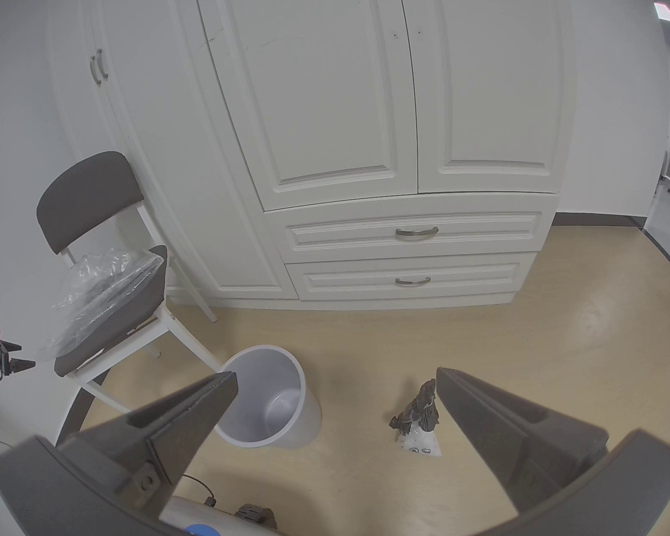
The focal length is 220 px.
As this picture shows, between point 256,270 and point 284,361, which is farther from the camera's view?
point 256,270

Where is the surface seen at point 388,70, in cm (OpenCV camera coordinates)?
(10.3, -37.3, 32.1)

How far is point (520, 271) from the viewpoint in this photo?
0.577 m

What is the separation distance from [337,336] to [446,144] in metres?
0.654

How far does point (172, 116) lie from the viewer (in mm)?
400

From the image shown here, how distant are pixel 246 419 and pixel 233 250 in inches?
20.16

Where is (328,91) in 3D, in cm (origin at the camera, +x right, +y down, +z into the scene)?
(-1.1, -35.1, 36.1)

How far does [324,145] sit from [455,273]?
20.31 inches

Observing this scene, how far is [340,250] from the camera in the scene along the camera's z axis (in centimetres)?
61.7

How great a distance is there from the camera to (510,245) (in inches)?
20.37

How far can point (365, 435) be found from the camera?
491 mm

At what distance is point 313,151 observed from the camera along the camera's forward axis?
451mm

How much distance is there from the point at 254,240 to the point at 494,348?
836 mm

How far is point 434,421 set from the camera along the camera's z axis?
1.242 ft

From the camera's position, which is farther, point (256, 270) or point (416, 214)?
point (256, 270)

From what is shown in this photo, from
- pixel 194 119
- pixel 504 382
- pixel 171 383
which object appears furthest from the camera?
pixel 171 383

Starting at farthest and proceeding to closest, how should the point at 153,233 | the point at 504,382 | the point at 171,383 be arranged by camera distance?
the point at 171,383, the point at 153,233, the point at 504,382

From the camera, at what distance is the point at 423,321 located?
0.726 meters

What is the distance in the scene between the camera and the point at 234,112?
39.8cm

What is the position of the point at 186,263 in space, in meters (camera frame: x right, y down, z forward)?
(-0.590, -0.017, 0.767)

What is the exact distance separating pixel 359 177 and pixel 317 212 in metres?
0.137

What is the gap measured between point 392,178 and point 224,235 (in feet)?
1.718

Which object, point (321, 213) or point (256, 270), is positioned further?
point (256, 270)
